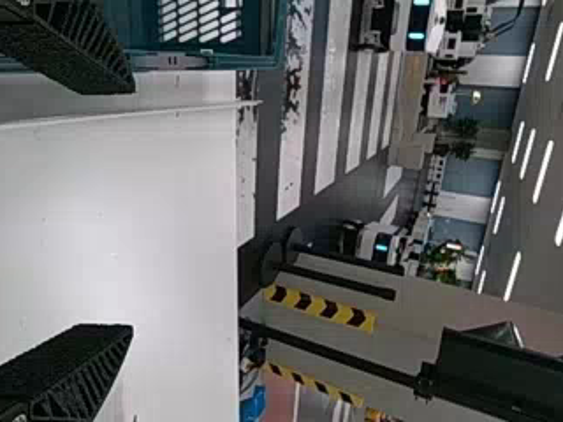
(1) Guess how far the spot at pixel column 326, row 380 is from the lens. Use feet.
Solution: 9.0 feet or so.
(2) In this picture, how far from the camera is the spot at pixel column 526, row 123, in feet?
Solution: Looks like 34.1 feet.
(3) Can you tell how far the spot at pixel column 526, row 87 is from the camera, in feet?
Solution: Somewhere near 38.7 feet.
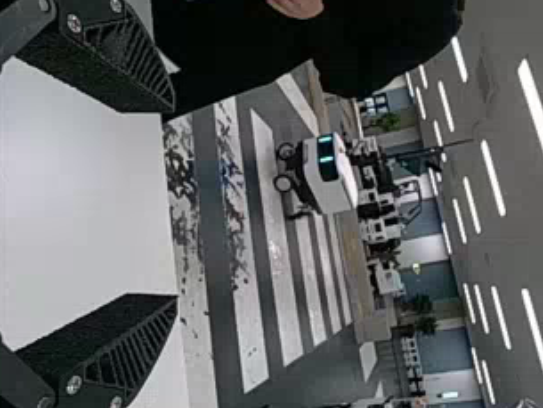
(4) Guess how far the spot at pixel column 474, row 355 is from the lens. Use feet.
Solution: 40.5 feet or so.
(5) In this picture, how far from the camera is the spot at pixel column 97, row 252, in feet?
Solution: Looks like 1.7 feet.
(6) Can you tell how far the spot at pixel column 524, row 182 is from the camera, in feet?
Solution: Somewhere near 14.9 feet.
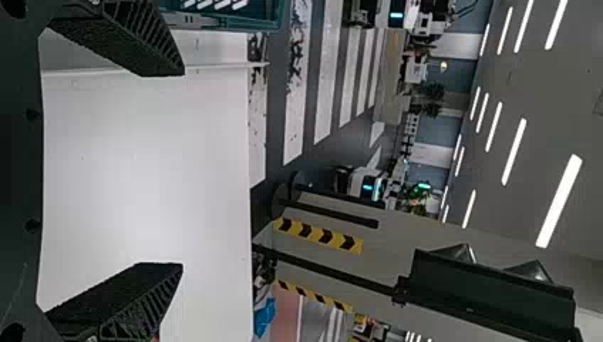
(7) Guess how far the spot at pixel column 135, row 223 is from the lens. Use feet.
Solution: 1.4 feet or so.
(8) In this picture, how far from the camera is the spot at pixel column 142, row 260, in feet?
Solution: Looks like 1.5 feet.
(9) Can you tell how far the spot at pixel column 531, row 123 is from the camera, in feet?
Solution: Somewhere near 16.6 feet.
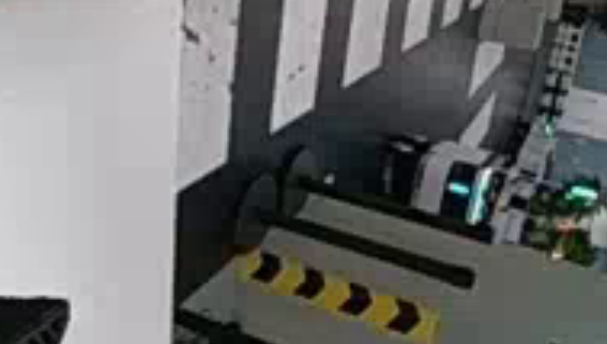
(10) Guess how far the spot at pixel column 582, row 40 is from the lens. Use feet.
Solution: 46.8 feet or so.
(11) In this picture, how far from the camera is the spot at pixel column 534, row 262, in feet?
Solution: Looks like 10.0 feet.
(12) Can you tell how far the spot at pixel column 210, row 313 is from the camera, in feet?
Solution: Somewhere near 8.9 feet.
